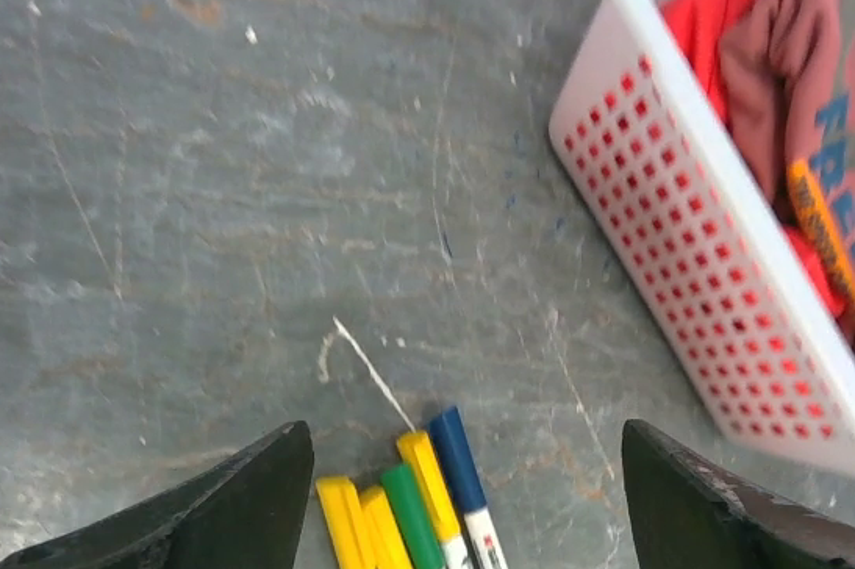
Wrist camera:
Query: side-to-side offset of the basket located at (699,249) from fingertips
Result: 0.093m right
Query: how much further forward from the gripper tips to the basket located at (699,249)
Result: 0.106m
